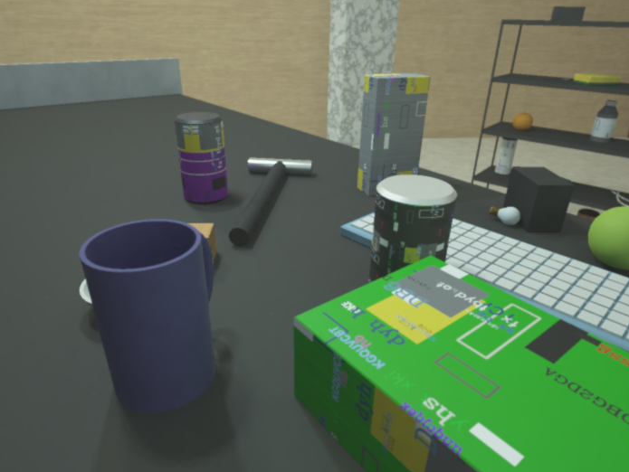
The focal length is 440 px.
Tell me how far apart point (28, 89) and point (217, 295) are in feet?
3.948

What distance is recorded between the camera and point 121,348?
28.2cm

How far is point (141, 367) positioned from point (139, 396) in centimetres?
2.7

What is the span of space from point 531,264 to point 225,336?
1.074 ft

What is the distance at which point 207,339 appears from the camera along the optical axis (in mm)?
316

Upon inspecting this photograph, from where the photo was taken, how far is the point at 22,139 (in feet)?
3.126

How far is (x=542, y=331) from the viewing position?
0.911 feet

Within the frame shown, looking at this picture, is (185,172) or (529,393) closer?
(529,393)

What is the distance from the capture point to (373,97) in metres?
0.626

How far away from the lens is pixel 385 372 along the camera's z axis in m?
0.243

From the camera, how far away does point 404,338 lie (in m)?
0.269

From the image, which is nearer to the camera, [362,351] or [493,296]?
[362,351]

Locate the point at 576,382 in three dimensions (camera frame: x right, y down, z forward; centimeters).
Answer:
(14.5, 8.1, 23.9)

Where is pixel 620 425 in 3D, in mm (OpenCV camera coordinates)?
(151, 94, 213)

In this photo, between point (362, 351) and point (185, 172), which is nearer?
point (362, 351)

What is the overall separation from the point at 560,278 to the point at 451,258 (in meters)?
0.108

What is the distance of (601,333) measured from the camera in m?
0.369
